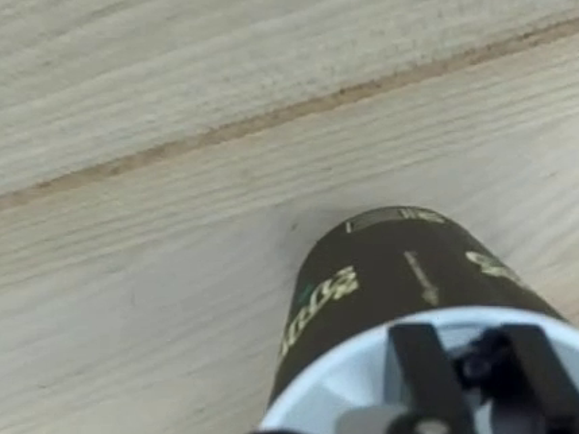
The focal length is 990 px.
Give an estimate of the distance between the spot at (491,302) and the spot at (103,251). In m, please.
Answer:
0.142
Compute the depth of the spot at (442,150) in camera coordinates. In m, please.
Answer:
0.279
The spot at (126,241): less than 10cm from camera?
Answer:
no
